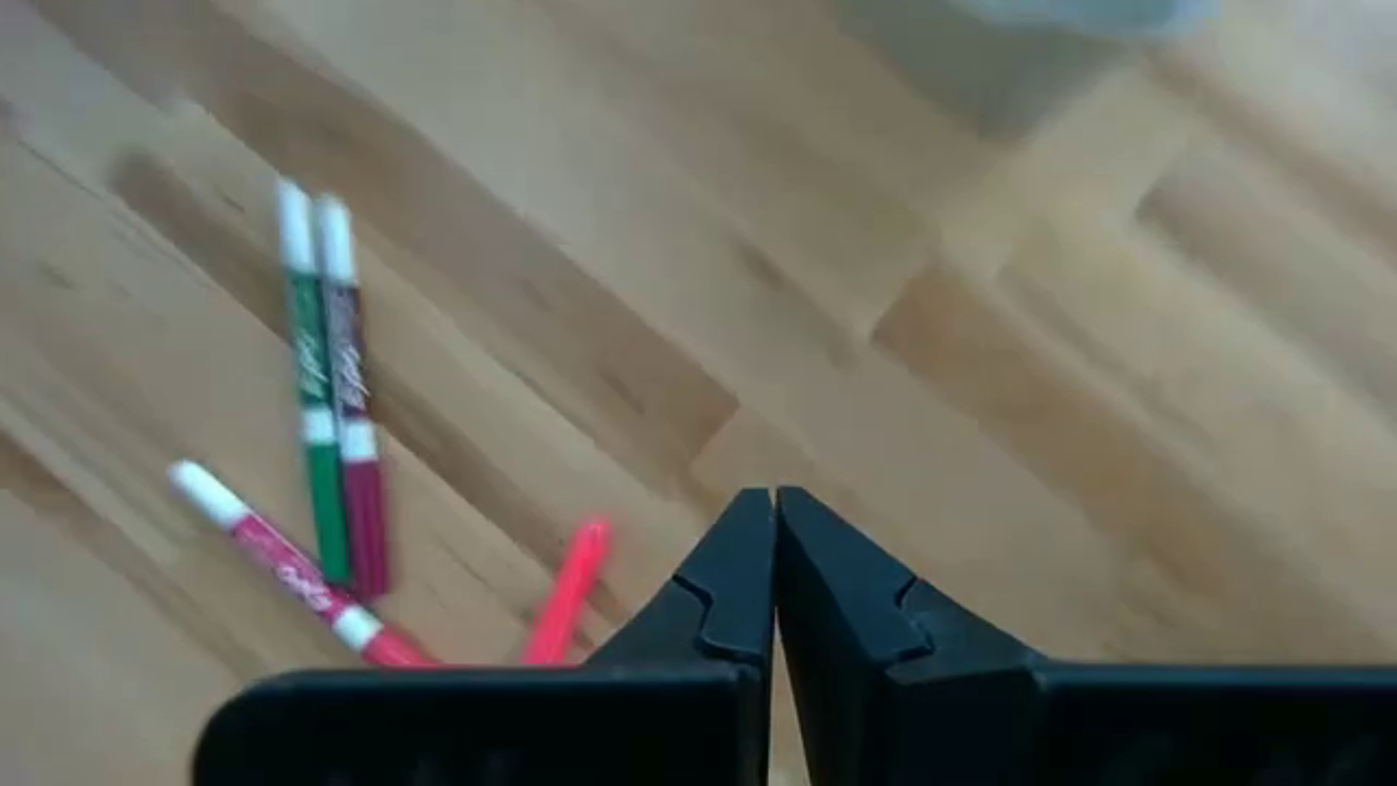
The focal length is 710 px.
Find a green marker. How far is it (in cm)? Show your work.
Position in the image: (297, 252)
Endpoints: (292, 181), (335, 582)
Span in the image = sqrt((335 - 292)^2 + (582 - 181)^2) = 403 px
True span ≈ 14.1 cm
Depth = focal length * true span / span in the image = 710 * 14.1 / 403 = 24.8 cm
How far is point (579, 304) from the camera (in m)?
0.248
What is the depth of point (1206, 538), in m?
0.237
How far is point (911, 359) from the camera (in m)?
0.243
